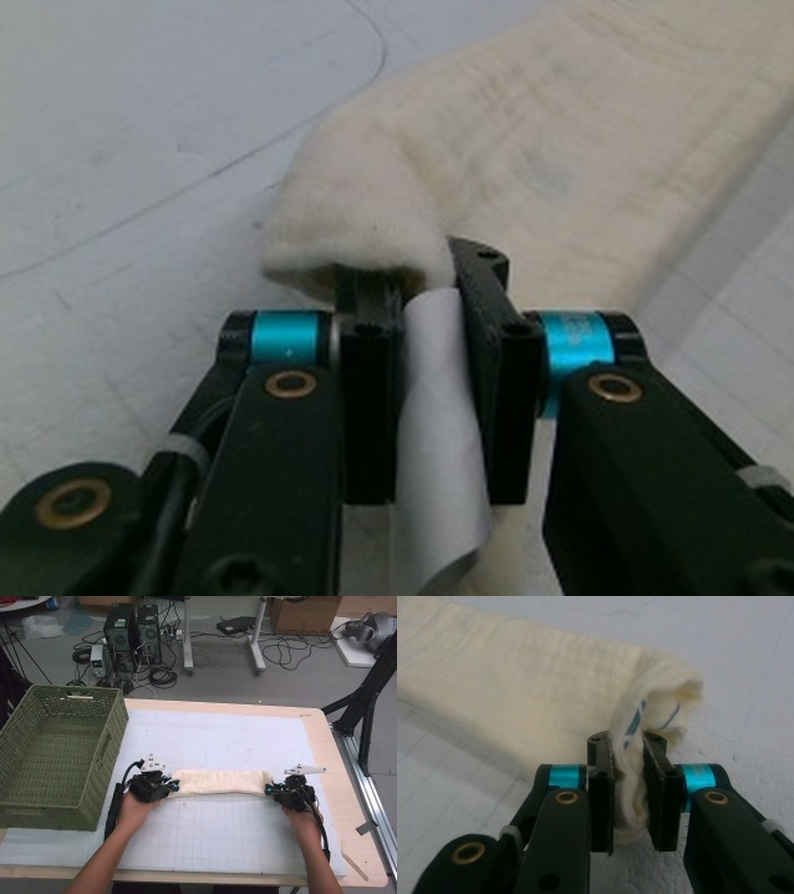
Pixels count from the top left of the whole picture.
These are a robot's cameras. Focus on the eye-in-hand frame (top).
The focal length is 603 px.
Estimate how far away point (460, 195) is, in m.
0.14
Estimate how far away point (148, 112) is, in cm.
15.4
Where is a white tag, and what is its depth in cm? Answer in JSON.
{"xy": [441, 417], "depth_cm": 8.3}
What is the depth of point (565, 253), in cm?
13.3
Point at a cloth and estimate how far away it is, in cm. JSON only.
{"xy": [546, 139], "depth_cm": 16.2}
